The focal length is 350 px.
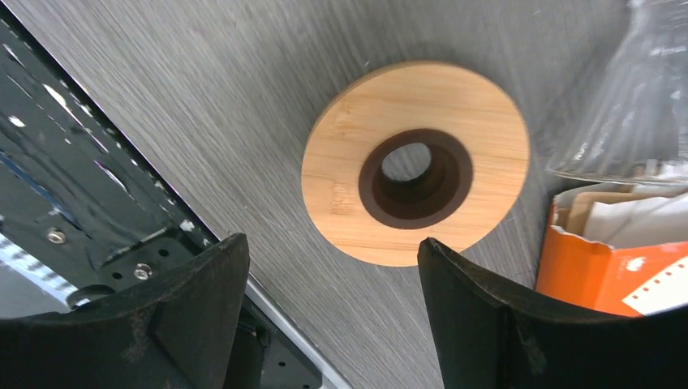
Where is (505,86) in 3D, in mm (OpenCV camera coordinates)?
(88, -60, 186)

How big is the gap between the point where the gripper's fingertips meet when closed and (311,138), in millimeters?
53

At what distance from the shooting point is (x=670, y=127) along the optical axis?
20.3 cm

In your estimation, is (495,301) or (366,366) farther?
(366,366)

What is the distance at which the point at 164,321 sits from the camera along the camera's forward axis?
0.076 metres

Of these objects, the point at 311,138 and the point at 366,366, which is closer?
the point at 311,138

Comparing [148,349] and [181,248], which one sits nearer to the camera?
[148,349]

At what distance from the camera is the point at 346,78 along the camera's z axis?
0.181m

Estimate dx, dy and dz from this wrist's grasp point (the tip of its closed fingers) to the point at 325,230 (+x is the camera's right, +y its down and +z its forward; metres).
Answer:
(-0.005, 0.000, 0.051)

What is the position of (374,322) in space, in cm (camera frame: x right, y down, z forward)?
(2.8, 10.0, 28.5)

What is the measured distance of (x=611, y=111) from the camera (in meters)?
0.197

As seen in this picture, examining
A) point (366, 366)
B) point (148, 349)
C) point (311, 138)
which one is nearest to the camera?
point (148, 349)

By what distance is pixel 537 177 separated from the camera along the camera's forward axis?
0.218m

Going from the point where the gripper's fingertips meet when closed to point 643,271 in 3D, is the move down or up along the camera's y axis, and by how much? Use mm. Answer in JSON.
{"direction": "down", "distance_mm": 21}

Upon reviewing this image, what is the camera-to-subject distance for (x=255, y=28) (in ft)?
0.545

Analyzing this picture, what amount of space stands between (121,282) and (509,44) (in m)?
0.279

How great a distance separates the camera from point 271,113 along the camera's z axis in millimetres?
189

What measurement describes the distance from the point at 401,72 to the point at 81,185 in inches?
7.55

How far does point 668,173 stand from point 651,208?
0.023 meters

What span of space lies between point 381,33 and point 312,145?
0.064 metres

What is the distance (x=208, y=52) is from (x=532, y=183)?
0.663ft

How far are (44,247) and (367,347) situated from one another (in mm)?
248

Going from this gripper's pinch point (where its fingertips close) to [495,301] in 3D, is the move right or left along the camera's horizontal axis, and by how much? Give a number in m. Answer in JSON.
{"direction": "right", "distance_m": 0.037}

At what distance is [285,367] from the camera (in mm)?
301

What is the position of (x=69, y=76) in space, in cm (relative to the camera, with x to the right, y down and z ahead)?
(-13.6, -6.2, 17.5)

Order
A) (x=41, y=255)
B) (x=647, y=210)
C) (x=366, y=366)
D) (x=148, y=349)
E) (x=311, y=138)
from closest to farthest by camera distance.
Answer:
(x=148, y=349), (x=311, y=138), (x=647, y=210), (x=41, y=255), (x=366, y=366)

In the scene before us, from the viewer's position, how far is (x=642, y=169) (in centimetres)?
20.3
